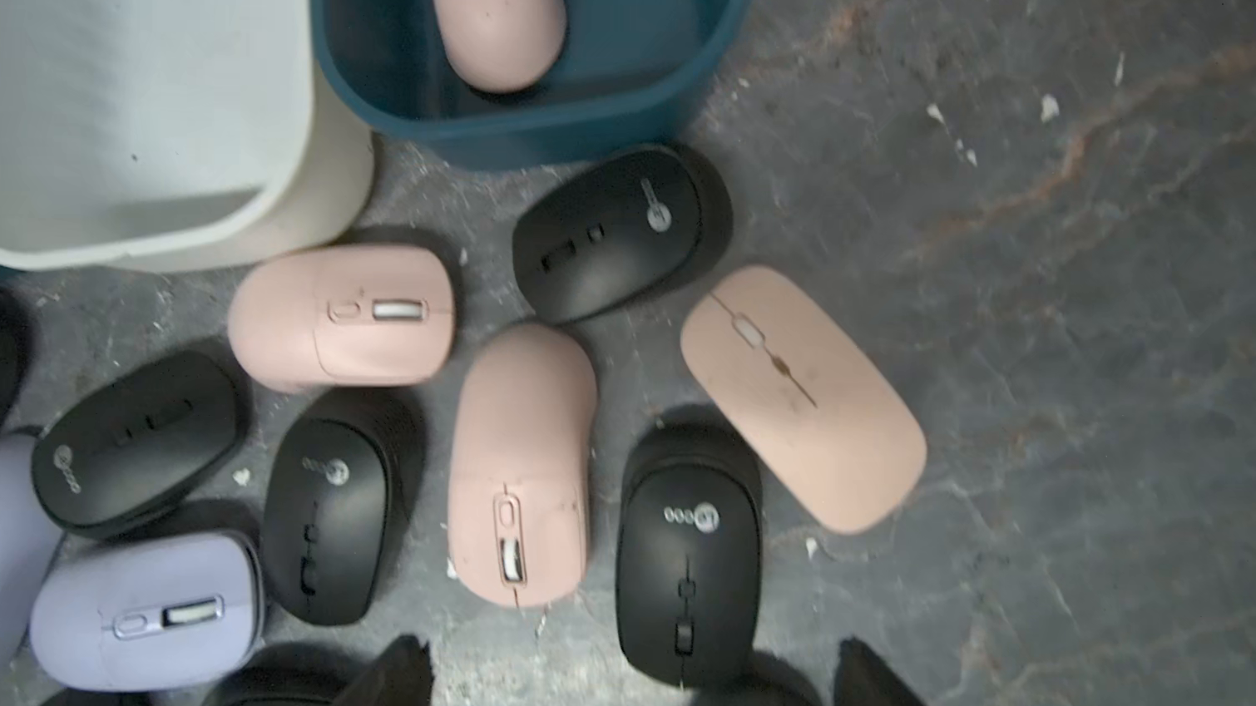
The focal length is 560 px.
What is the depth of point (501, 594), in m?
0.23
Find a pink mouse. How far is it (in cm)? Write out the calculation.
Position in the image: (336, 314)
Edge pixels: (228, 324), (453, 310)
Size in pixels = √((453 − 228)² + (324 − 310)²) = 225 px
True size ≈ 9.8 cm
Distance = focal length × true size ÷ size in pixels = 560 × 9.8 ÷ 225 = 24.4 cm
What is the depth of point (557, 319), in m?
0.24
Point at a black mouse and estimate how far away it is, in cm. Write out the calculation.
Position in the image: (630, 228)
Edge pixels: (513, 266), (726, 192)
Size in pixels = √((726 − 513)² + (266 − 192)²) = 225 px
True size ≈ 9.7 cm
Distance = focal length × true size ÷ size in pixels = 560 × 9.7 ÷ 225 = 24.1 cm
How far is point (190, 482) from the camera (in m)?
0.25
